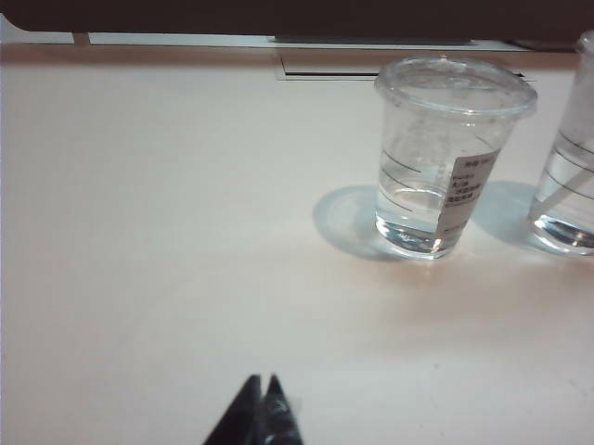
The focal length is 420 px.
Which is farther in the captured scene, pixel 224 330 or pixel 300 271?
pixel 300 271

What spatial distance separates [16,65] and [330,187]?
20.49 inches

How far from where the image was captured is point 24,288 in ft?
0.898

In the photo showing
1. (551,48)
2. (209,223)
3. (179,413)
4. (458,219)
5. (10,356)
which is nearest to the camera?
(179,413)

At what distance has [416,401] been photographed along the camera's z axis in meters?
0.226

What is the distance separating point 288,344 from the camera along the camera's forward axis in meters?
0.250

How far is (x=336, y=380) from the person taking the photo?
0.233m

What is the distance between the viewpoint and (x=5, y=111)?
480 millimetres

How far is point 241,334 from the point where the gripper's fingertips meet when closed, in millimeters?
164

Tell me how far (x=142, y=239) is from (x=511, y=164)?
367 millimetres

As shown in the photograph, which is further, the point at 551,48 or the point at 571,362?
the point at 551,48

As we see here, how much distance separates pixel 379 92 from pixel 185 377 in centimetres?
20.3

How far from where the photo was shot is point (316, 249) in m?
0.319

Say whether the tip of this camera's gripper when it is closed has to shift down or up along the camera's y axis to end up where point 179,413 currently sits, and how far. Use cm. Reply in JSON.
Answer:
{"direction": "down", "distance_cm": 5.8}

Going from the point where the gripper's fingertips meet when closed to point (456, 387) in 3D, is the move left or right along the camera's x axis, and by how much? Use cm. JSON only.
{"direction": "right", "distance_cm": 9.3}

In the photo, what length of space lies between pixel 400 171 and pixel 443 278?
85 mm

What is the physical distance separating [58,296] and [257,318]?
12.8 cm

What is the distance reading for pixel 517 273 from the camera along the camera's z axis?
1.014ft

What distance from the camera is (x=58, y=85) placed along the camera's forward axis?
21.47 inches

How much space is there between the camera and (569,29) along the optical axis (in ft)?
2.510

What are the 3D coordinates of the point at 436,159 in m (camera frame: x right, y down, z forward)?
(0.081, -0.039, 0.260)

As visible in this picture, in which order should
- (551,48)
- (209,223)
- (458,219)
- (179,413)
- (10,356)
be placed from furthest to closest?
(551,48), (209,223), (458,219), (10,356), (179,413)

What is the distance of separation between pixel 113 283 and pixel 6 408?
0.301ft

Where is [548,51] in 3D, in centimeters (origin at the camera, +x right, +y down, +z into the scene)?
(45.8, -32.5, 79.7)

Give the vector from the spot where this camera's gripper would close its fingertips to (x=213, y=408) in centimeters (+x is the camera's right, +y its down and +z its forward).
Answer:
(-3.7, 5.7, 12.2)

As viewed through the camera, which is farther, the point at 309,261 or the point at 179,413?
the point at 309,261

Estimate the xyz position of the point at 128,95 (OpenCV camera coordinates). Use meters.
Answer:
(-0.222, -0.161, 0.532)
